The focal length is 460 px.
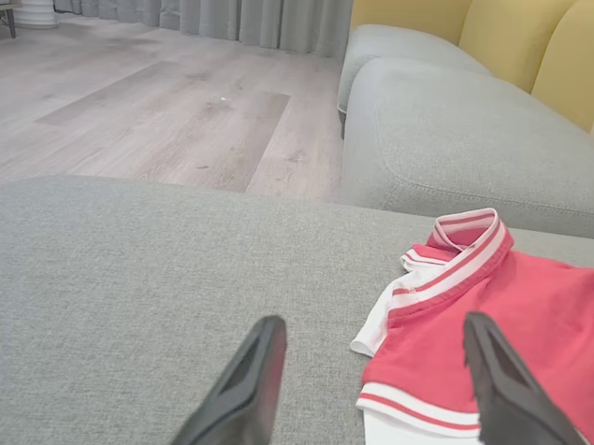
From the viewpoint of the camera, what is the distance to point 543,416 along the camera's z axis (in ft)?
0.213

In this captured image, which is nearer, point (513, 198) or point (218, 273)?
point (218, 273)

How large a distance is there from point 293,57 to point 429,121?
9.012 ft

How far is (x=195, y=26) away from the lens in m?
3.702

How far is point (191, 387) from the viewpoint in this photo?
22.5 centimetres

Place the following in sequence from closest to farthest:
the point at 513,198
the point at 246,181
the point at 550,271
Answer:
the point at 550,271
the point at 513,198
the point at 246,181

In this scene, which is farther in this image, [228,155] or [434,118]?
[228,155]

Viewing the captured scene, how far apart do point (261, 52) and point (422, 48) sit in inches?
66.89

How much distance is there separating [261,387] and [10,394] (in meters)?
0.191

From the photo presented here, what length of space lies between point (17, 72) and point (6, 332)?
222.6 cm

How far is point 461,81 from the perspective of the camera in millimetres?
1245

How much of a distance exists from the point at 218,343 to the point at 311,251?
122 mm

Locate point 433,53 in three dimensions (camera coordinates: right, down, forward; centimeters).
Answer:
(54.6, -67.3, 185.8)

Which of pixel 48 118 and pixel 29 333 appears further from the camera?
pixel 48 118

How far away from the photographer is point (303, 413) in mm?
213

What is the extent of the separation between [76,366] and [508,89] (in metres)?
1.405

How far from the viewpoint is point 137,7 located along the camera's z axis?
12.165ft

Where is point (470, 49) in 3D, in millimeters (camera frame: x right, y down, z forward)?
(891, -892, 2360)

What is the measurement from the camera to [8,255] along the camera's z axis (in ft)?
1.079

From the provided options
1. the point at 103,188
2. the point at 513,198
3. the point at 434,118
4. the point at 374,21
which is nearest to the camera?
the point at 103,188

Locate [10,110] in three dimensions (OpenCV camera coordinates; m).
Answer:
(-0.942, -0.363, 1.719)

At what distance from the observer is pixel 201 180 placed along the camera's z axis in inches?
54.01

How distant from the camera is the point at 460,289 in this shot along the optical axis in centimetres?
27.5
